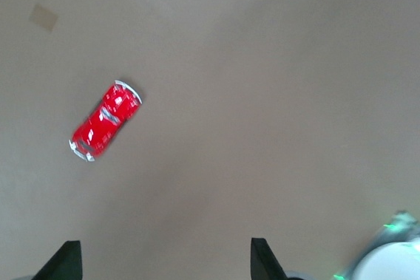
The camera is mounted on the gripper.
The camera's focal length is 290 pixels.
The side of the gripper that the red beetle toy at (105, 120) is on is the left.
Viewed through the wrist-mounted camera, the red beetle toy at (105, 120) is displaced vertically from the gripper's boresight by 0.064 meters up.
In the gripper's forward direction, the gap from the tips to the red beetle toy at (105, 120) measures 0.220 meters.
